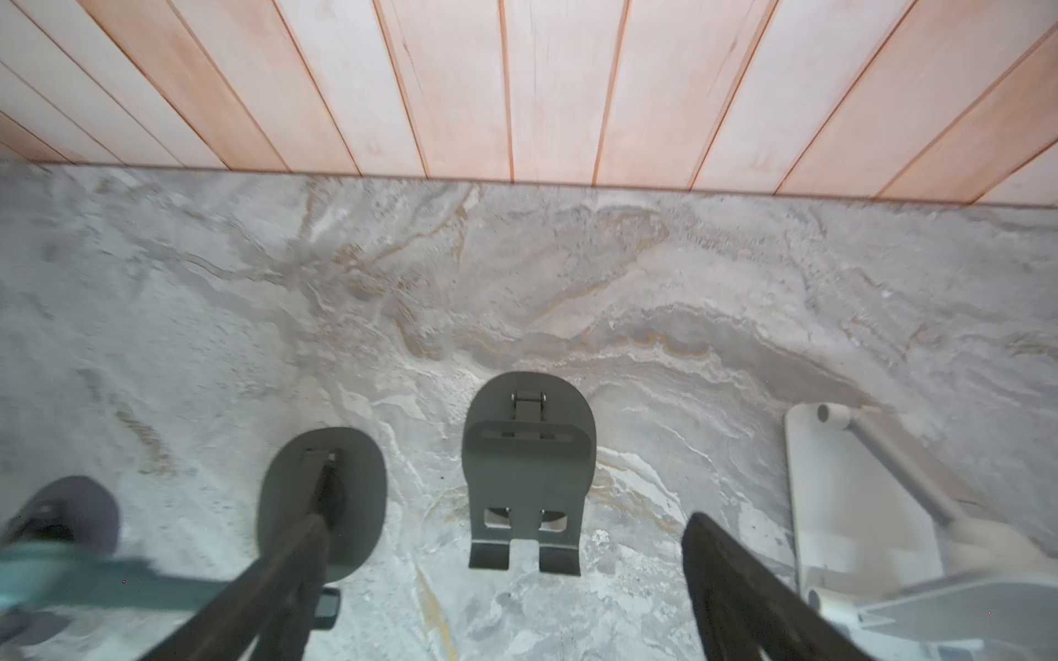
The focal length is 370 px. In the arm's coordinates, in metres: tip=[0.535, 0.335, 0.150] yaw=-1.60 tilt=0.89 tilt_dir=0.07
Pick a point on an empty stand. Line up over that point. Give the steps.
Empty stand: pixel (527, 458)
Going straight down, the gripper lands at: (523, 515)
Offset right in the picture ≈ 0.004 m
Offset up in the picture ≈ 0.023 m
Picture right, in the arm's axes = (cos(yaw), sin(yaw)) = (cos(-1.60), sin(-1.60)) = (-0.029, -1.000)
Picture up, in the arm's axes = (-sin(yaw), cos(yaw)) = (1.000, -0.029)
Move = offset right × picture right + offset up × picture up = 0.004 × (-0.029, -1.000) + 0.023 × (1.000, -0.029) = (0.023, -0.005) m
Target = tip + move = (0.535, 0.335) + (0.023, -0.005) = (0.558, 0.330) m
Distance to move = √(0.023² + (-0.005)²) = 0.024 m
Lined up already (within 0.02 m)? 0.024 ≥ 0.02, so no
